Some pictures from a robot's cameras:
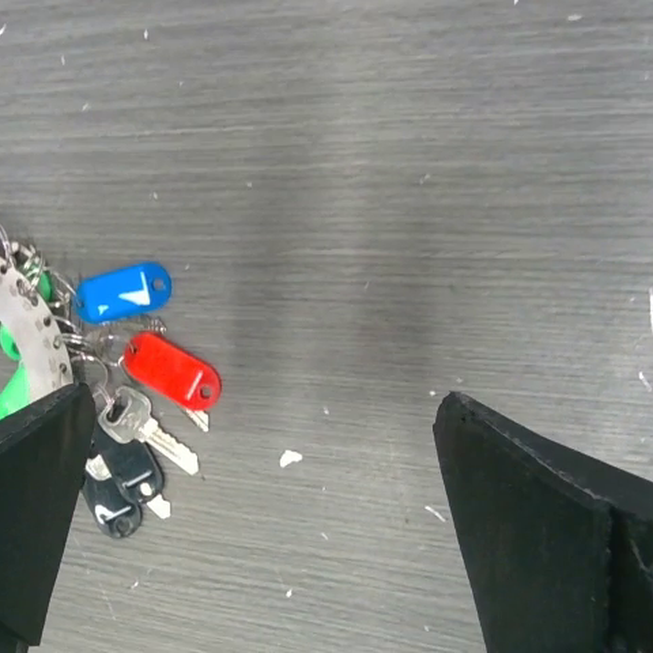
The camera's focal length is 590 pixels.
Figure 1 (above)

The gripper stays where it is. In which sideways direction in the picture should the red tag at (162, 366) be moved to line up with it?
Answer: right
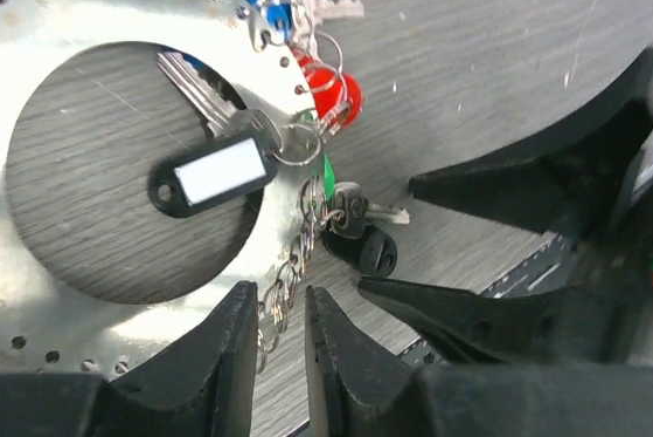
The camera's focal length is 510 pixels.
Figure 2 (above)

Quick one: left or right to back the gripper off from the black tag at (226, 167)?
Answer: right
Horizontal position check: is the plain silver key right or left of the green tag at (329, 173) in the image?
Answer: left
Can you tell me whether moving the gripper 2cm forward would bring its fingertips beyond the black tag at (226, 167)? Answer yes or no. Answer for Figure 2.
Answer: no
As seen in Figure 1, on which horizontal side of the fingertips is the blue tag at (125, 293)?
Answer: left
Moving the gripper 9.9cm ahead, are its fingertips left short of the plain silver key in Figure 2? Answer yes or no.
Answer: no
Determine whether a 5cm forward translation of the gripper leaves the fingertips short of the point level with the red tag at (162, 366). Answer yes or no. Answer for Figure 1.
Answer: yes
